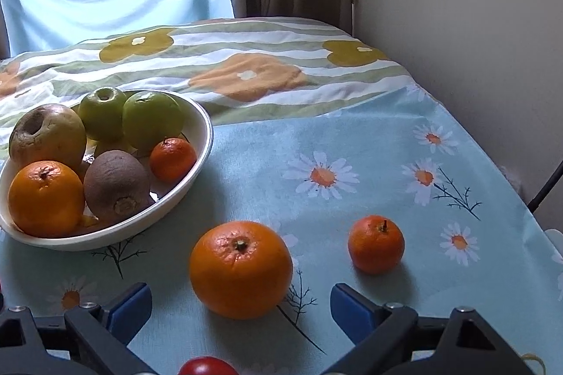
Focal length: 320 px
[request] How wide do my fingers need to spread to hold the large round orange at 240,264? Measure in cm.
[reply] It measures about 5.6 cm.
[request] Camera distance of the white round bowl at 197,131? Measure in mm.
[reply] Somewhere near 265 mm.
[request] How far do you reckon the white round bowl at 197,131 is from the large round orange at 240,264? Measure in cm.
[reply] approx 14.5 cm
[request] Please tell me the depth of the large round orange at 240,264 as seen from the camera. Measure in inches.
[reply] Close to 6.3 in.
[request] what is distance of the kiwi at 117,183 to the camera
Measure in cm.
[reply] Roughly 20.8 cm from the viewpoint.
